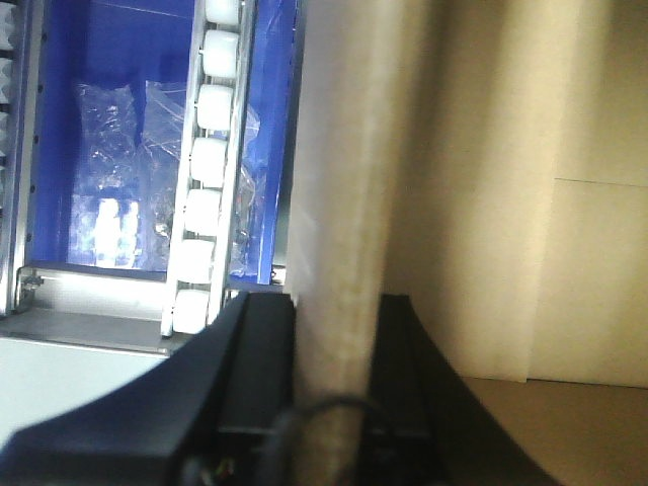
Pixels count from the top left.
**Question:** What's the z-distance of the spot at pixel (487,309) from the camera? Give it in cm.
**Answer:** 32.3

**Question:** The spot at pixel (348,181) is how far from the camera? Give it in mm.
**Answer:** 67

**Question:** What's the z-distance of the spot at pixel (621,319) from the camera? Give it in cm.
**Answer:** 33.1

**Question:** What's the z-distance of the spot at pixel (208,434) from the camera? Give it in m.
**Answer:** 0.071

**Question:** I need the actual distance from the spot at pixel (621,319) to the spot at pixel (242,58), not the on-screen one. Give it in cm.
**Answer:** 30.6

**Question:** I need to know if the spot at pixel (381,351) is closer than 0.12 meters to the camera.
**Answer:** Yes

